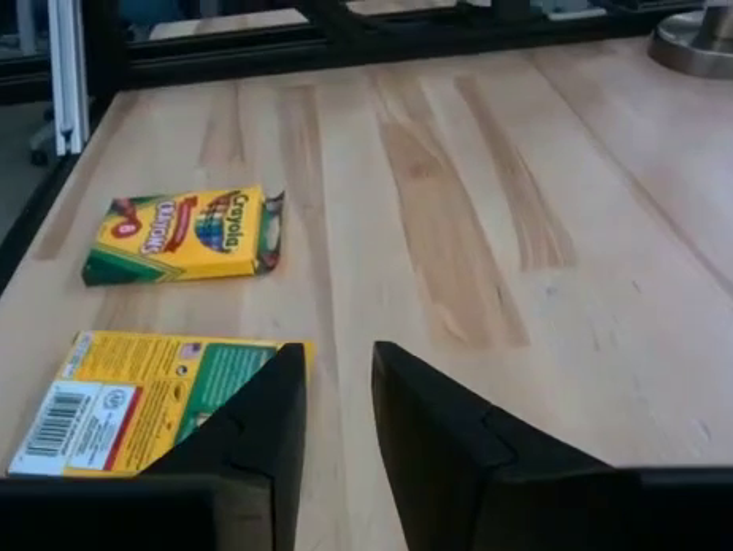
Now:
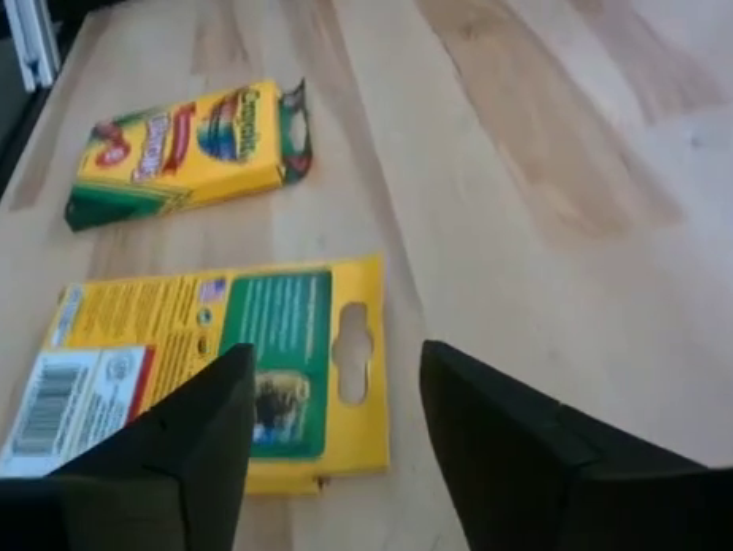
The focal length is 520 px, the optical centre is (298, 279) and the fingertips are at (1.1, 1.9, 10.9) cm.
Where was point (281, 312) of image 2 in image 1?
[238, 374]
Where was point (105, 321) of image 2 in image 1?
[107, 363]
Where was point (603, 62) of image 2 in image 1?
[505, 217]
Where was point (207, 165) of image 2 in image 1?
[199, 251]
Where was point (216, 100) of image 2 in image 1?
[213, 198]
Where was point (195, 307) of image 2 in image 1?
[176, 362]
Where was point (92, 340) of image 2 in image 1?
[96, 376]
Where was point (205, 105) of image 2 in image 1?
[204, 200]
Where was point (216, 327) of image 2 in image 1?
[189, 380]
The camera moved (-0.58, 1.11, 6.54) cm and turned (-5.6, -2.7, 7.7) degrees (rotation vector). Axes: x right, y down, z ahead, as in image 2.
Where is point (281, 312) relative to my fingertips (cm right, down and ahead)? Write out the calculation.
Match in image 1: (238, 374)
Lens distortion: small
Corrected for the turn = (238, 374) rotated by (5.6, 2.7, -7.7) degrees = (273, 328)
Parallax in y = 328 - 312 = 16 px
Pixels from centre = 328 - 279 = 49 px
Depth = (focal length * move down - pixels from centre * move ahead) / parallax = (520 * 1.11 - 49 * 6.54) / 16 = (577.2 - 320.46) / 16 = 256.74 / 16 = 16.0 cm
Right of the camera = (x - centre x) * depth / focal length = (281 - 298) * 16.0 / 520 = -0.5 cm
Down from the camera = (y - centre y) * depth / focal length = (312 - 279) * 16.0 / 520 = 1.0 cm
Offset = (right, down, depth) - fingertips = (-0.5, 1.0, 16.0) - (1.1, 1.9, 10.9) = (-1.6, -0.9, 5.1) cm
Between the fingers? no
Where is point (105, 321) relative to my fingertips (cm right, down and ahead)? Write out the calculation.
Match in image 1: (107, 363)
Lens distortion: small
Corrected for the turn = (107, 363) rotated by (5.6, 2.7, -7.7) degrees = (146, 333)
Parallax in x = 146 - 105 = 41 px
Pixels from centre = 146 - 298 = -152 px
Depth = (focal length * move right - pixels from centre * move ahead) / parallax = (520 * (-0.58) - (-152) * 6.54) / 41 = (-301.6 - (-994.08)) / 41 = 692.48 / 41 = 16.9 cm
Right of the camera = (x - centre x) * depth / focal length = (105 - 298) * 16.9 / 520 = -6.3 cm
Down from the camera = (y - centre y) * depth / focal length = (321 - 279) * 16.9 / 520 = 1.4 cm
Offset = (right, down, depth) - fingertips = (-6.3, 1.4, 16.9) - (1.1, 1.9, 10.9) = (-7.4, -0.5, 6.0) cm
Between the fingers? no
